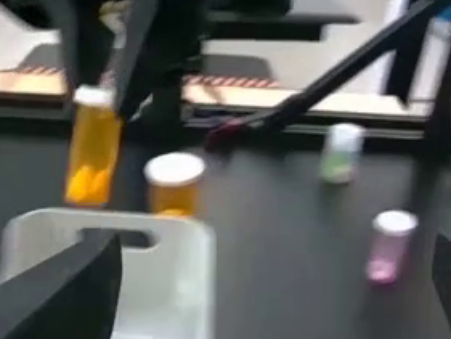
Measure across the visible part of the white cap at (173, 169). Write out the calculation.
True span ≈ 5.1 cm
Opposite edges: (145, 169), (203, 169)
Apparent span = 203 − 145 = 58 px
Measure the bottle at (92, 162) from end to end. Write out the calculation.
True span ≈ 6.3 cm
Opposite edges: (89, 204), (100, 87)
Apparent span = √((100 − 89)² + (204 − 87)²) = 118 px
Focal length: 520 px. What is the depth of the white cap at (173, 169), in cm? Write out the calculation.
Distance = focal length × true span / apparent span = 520 × 5.1 / 58 = 45.7 cm
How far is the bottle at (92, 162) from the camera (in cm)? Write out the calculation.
Distance = focal length × true span / apparent span = 520 × 6.3 / 118 = 27.8 cm
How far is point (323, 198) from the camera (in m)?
0.562
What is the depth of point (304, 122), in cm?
68.5
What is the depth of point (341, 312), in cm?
42.3
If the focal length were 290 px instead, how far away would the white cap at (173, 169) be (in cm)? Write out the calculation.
Distance = focal length × true span / apparent span = 290 × 5.1 / 58 = 25.5 cm
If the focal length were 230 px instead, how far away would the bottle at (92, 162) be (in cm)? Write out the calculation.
Distance = focal length × true span / apparent span = 230 × 6.3 / 118 = 12.3 cm
